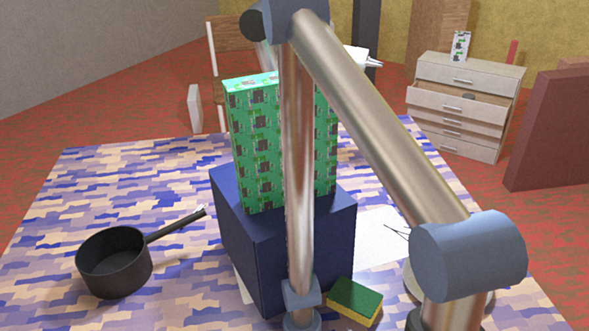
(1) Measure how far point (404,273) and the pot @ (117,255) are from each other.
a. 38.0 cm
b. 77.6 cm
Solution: b.
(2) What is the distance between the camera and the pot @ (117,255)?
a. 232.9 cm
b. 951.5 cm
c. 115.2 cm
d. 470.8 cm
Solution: c.
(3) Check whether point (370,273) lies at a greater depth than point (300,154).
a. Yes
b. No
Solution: a.
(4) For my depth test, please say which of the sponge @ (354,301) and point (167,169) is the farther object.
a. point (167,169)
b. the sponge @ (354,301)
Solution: a.
